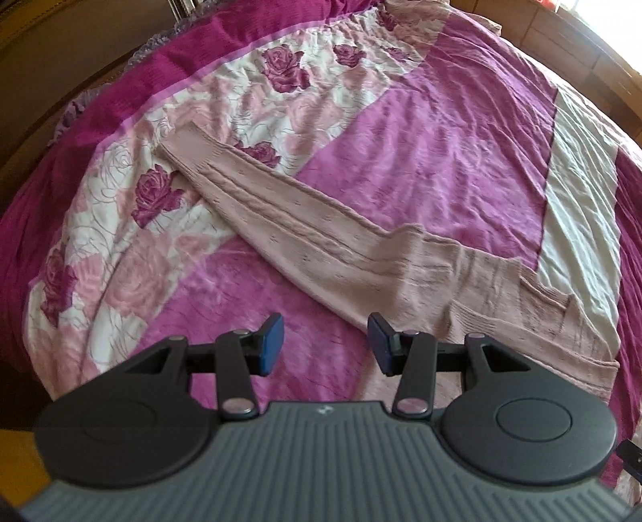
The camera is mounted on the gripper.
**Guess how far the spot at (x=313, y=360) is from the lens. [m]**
0.328m

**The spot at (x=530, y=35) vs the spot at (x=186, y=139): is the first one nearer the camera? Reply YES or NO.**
NO

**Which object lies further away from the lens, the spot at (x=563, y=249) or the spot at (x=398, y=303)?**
The spot at (x=563, y=249)

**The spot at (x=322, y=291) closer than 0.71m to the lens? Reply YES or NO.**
YES

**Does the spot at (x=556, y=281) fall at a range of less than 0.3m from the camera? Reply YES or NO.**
NO

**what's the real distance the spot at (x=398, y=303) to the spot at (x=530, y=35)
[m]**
2.171m

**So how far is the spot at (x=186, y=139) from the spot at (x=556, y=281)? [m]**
0.676m

